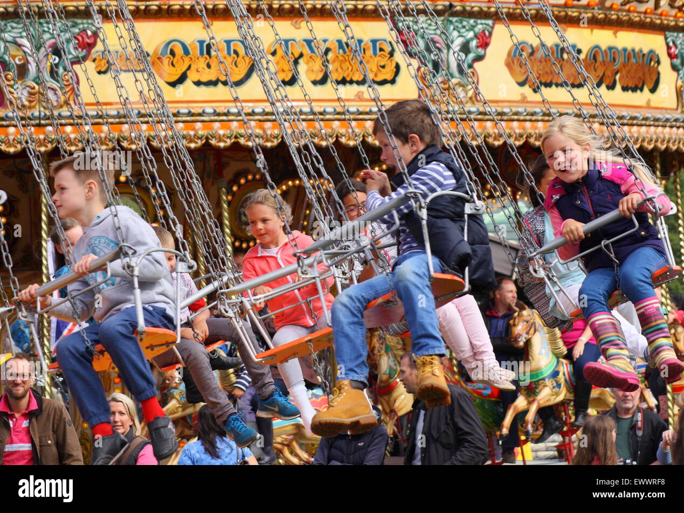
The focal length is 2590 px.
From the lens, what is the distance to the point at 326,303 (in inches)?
597

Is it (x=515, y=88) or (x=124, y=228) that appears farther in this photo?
(x=515, y=88)

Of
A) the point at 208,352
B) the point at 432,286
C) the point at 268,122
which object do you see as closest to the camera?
the point at 432,286

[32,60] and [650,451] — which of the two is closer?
[650,451]

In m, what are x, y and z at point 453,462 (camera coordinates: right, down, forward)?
(0.61, 1.13, 14.23)

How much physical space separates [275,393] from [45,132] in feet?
16.6

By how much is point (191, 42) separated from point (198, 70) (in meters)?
0.24

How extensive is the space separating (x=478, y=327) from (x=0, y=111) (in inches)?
279

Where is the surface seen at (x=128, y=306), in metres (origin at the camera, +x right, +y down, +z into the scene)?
(-1.10, 0.26, 13.34)

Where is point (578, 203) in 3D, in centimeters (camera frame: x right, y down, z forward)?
(125, -28, 1361)

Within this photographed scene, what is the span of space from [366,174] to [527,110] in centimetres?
812

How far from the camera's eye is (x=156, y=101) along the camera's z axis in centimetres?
1797

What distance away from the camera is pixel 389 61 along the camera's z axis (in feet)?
71.4

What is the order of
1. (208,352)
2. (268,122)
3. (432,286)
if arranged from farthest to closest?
1. (268,122)
2. (208,352)
3. (432,286)

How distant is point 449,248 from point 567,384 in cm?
760

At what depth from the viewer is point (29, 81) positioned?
20890 millimetres

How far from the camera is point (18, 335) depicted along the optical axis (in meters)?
22.1

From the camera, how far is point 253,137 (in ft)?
48.4

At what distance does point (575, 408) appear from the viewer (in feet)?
67.4

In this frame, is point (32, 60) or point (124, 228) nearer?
point (124, 228)

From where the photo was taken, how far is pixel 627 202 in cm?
1275

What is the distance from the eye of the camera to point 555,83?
894 inches

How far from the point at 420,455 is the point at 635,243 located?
7.33 feet
